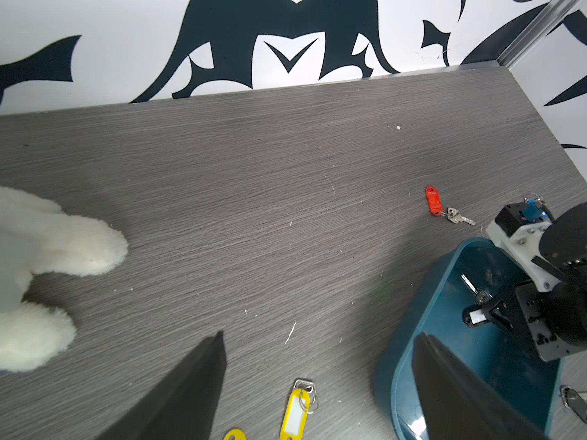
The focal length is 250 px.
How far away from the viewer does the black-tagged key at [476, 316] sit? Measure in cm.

It's roughly 29.9 centimeters from the lens.

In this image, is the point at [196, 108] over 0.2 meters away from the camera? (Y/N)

Y

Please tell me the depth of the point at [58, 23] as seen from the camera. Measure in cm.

It's roughly 27.4 centimeters from the lens.

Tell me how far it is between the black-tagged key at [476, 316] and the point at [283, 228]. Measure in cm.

approx 26.9 centimeters

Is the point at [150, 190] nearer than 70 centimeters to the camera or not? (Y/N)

Y

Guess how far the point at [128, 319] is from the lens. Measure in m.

The camera is 0.272 meters from the point at [128, 319].

